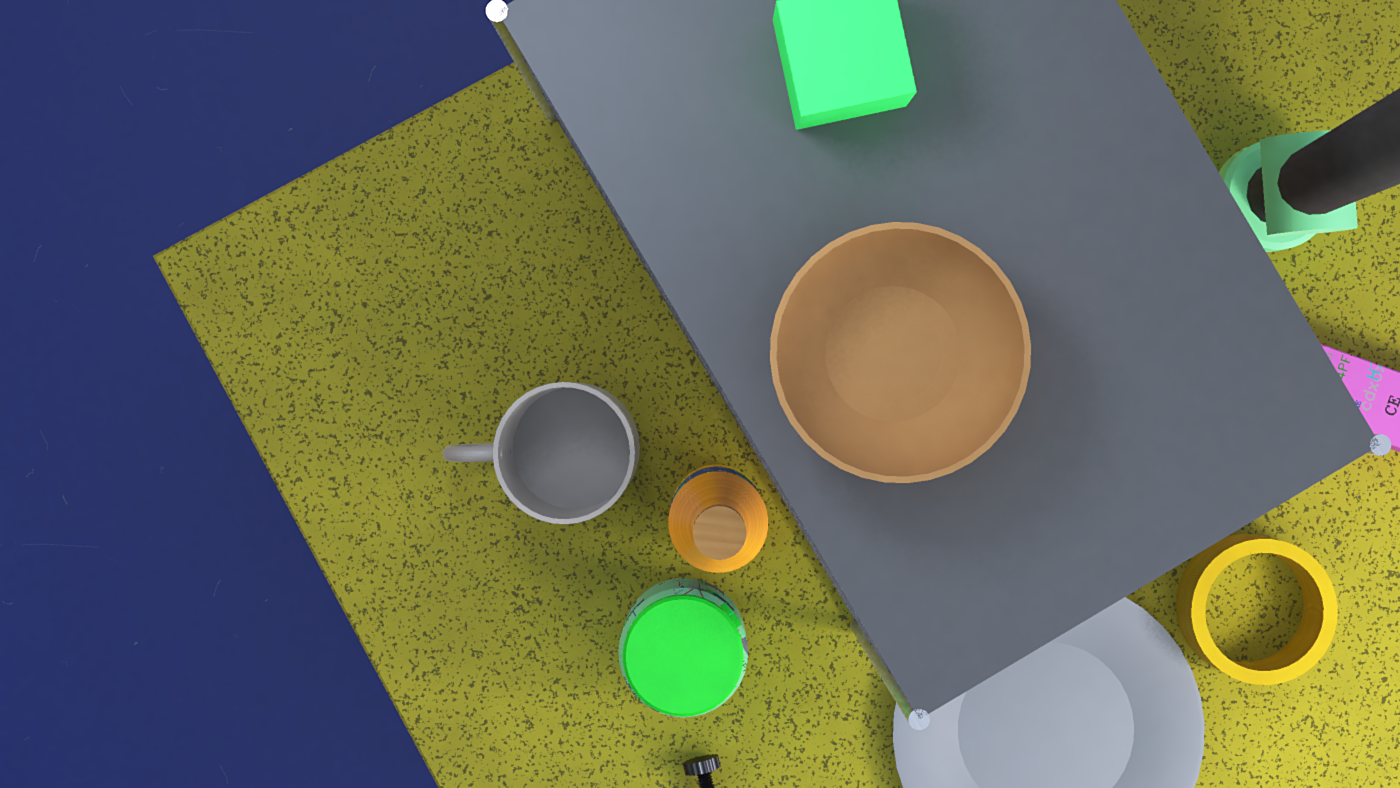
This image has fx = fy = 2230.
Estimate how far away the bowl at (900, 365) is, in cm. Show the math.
True size ~ 12.0 cm
Endpoints: (900, 222), (900, 482)
Size in the image = 482 - 222 = 260 px
Distance from the camera = focal length * true size / size in the image = 2230 * 12.0 / 260 = 102.9 cm
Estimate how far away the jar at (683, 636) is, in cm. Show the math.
True size ~ 8.6 cm
Endpoints: (683, 578), (683, 716)
Size in the image = 716 - 578 = 138 px
Distance from the camera = focal length * true size / size in the image = 2230 * 8.6 / 138 = 139.0 cm
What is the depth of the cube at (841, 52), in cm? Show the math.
True size ~ 5.7 cm
Endpoints: (783, 65), (905, 40)
Size in the image = sqrt((905 - 783)**2 + (65 - 40)**2) = 125 px
Distance from the camera = focal length * true size / size in the image = 2230 * 5.7 / 125 = 101.7 cm
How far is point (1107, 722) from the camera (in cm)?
147.3
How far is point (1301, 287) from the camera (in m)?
1.476
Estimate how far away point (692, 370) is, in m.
1.476
